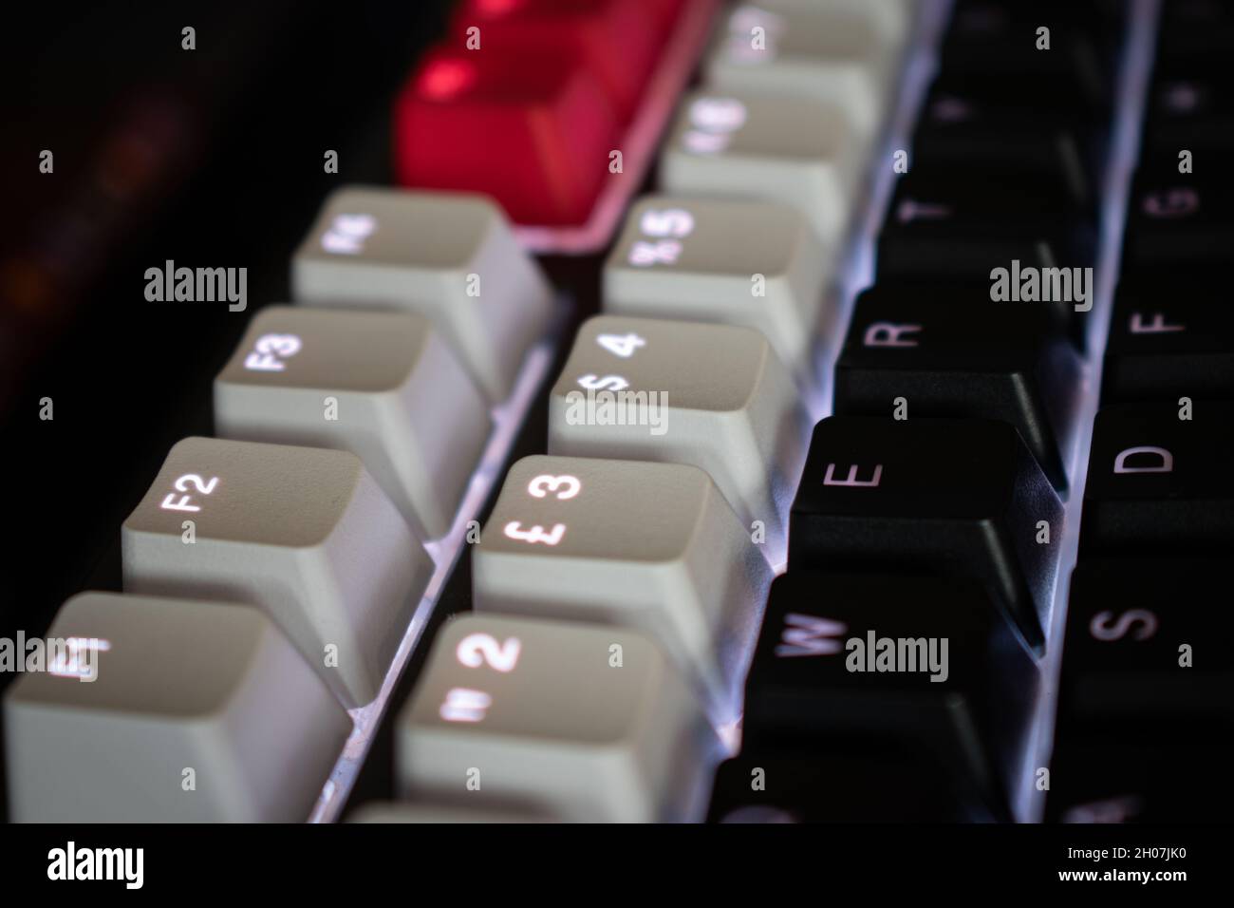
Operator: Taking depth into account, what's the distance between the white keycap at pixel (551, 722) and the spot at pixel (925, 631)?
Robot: approx. 0.9 inches
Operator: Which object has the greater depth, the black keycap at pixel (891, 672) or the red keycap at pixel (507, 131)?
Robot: the red keycap
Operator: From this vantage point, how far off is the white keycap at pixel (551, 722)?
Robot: approx. 5.1 inches
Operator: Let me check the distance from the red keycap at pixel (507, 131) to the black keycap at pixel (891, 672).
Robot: approx. 2.4 inches
